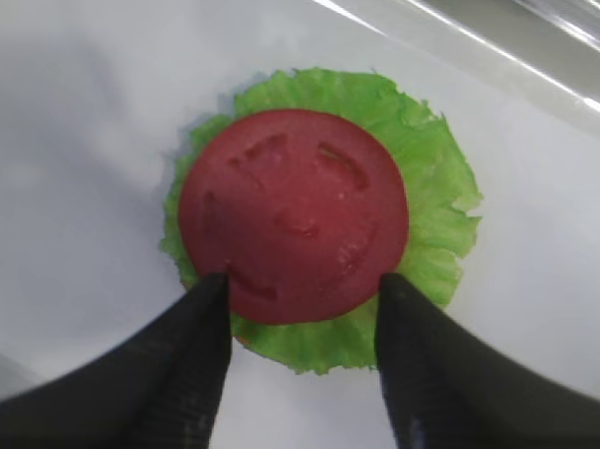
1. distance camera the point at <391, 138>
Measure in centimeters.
around 18.1 centimeters
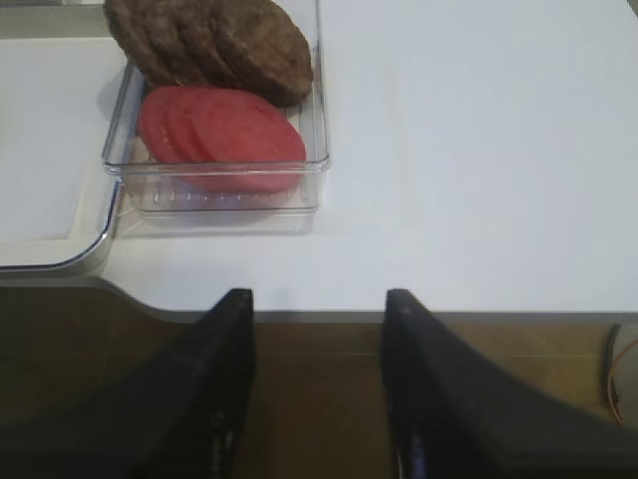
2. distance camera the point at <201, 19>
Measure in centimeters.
around 34.0 centimeters
